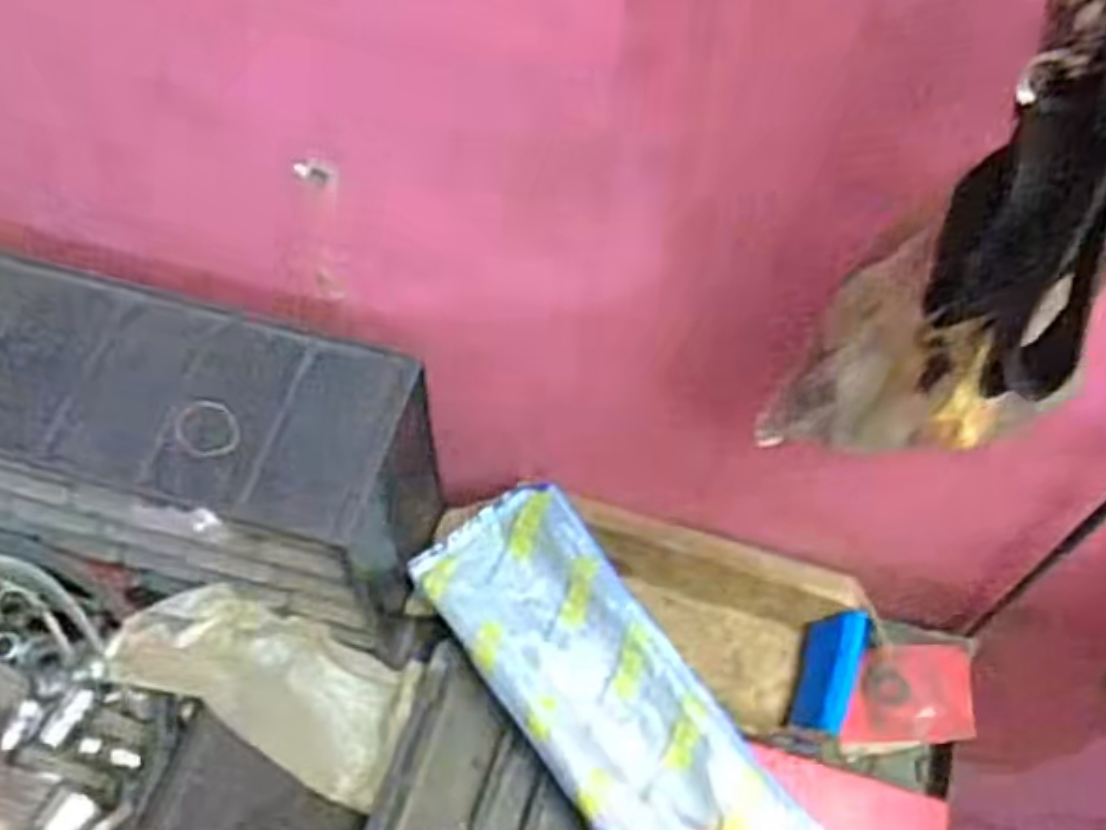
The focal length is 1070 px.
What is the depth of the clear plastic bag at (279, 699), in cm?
67.3
